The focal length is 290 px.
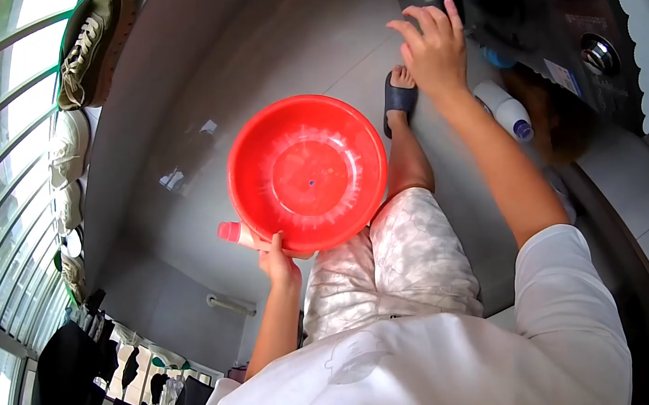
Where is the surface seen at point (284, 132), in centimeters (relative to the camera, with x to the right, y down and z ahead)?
(-10.5, -18.1, 72.2)

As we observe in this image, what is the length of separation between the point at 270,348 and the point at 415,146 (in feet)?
2.37

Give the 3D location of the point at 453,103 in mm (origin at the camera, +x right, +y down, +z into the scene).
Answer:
(183, -146, 366)

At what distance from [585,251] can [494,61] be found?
2.781 ft

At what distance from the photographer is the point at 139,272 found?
199.2cm

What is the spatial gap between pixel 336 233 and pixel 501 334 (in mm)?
506

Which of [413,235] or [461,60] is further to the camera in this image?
[413,235]

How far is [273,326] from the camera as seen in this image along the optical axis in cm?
48.6

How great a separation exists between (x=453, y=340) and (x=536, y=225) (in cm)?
21.0

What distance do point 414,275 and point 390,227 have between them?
0.15 m

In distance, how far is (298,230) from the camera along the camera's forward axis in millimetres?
716

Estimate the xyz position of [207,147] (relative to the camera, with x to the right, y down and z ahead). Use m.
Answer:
(-1.047, -0.480, 2.348)

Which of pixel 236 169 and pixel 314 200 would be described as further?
pixel 314 200

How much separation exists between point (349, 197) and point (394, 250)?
0.613 ft

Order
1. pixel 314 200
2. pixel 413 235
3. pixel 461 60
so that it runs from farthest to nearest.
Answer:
pixel 314 200 → pixel 413 235 → pixel 461 60

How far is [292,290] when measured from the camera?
1.772ft

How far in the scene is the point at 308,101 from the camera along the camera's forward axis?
0.67 meters

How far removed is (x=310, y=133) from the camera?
2.448ft

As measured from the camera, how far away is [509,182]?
1.076ft

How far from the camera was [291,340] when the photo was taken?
1.629ft

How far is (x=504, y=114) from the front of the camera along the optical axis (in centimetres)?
77.0

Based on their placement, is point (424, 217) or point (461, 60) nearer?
point (461, 60)

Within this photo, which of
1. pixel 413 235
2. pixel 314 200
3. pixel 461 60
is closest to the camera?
pixel 461 60
